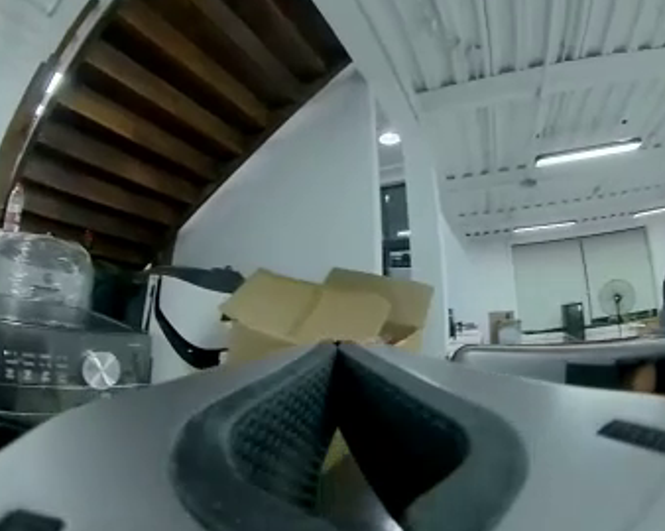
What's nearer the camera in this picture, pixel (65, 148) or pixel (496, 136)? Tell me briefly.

Pixel (65, 148), I think.

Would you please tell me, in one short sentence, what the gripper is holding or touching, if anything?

The gripper doesn't appear to be holding anything.

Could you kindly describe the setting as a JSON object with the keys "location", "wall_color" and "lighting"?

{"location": "indoors", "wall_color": "white", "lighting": "ceiling lights"}

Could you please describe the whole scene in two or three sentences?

The view looks past a gripper's jaws into a bright room with white walls, a white corrugated ceiling and strip lights. An open cardboard box is just beyond the jaws, and on the left there is a dark appliance with a silver knob and something wrapped in clear plastic on top. The dark wooden underside of a staircase slopes across the upper left, and a fan stands near the windows in the background on the right.

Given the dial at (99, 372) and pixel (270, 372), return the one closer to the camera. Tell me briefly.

Pixel (270, 372), by the look of it.

